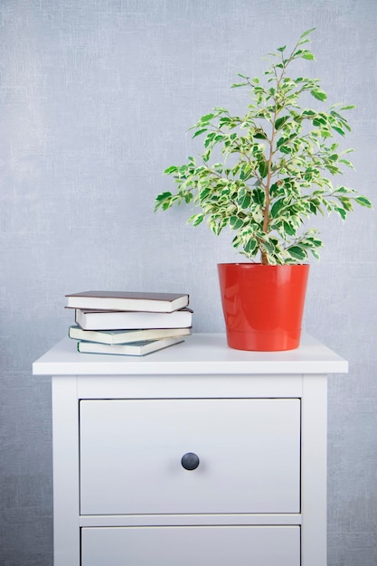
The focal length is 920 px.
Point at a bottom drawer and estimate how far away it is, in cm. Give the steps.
Pixel: (192, 546)
Edges: (81, 546), (298, 544)
Span in pixels = sqrt((298 - 81)**2 + (546 - 544)**2) = 217 px
Actual span ~ 33.0 cm
Distance = focal length * actual span / span in pixels = 920 * 33.0 / 217 = 139.9 cm
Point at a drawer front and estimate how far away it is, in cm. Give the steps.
Pixel: (175, 431)
Edges: (81, 457), (298, 455)
Span in pixels = sqrt((298 - 81)**2 + (457 - 455)**2) = 217 px
Actual span ~ 33.1 cm
Distance = focal length * actual span / span in pixels = 920 * 33.1 / 217 = 140.3 cm
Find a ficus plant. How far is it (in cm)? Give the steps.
Pixel: (269, 165)
Edges: (239, 251), (311, 31)
Span in pixels = sqrt((311 - 239)**2 + (251 - 31)**2) = 231 px
Actual span ~ 37.5 cm
Distance = focal length * actual span / span in pixels = 920 * 37.5 / 231 = 149.4 cm
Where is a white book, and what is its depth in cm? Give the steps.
Pixel: (125, 334)
Edges: (69, 335), (190, 333)
Span in pixels = sqrt((190 - 69)**2 + (335 - 333)**2) = 121 px
Actual span ~ 19.2 cm
Distance = focal length * actual span / span in pixels = 920 * 19.2 / 121 = 146.0 cm
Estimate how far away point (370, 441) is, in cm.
176.1
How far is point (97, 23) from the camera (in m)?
1.72
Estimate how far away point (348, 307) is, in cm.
175.8
